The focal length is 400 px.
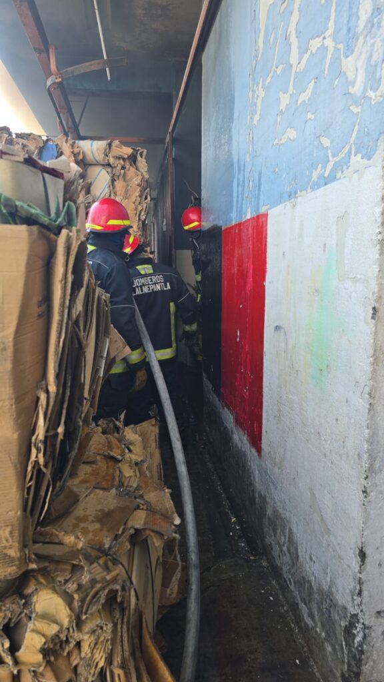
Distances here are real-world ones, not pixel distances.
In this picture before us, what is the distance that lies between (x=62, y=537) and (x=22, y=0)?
3.87 metres

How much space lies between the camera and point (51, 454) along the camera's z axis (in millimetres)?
1015

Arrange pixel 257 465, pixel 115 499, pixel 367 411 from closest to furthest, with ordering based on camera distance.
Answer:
pixel 367 411
pixel 115 499
pixel 257 465

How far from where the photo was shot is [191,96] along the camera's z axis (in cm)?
462

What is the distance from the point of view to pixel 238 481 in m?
2.59

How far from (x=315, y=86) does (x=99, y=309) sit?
1075 millimetres

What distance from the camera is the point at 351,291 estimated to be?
121 centimetres

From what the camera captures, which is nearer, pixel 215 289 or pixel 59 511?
pixel 59 511

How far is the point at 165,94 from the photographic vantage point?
595cm

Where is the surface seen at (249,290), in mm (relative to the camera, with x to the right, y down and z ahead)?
(329, -291, 2275)

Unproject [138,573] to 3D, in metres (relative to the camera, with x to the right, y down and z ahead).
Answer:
(-0.17, 0.73, 1.25)

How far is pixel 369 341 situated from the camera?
1.13m

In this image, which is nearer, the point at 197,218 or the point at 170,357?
the point at 170,357

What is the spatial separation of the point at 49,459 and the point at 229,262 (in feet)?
6.60

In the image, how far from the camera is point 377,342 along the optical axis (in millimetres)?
1111

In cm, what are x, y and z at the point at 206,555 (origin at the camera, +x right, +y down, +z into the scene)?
(8, 120, 223)

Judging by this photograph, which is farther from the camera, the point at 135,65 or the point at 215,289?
the point at 135,65

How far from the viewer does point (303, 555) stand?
5.29 feet

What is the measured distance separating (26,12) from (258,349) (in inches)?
132

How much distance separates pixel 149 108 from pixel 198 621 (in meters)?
7.32

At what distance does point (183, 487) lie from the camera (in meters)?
2.12

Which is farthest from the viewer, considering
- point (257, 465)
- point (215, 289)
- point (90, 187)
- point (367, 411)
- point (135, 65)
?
point (135, 65)

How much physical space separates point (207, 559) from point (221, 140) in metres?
2.70
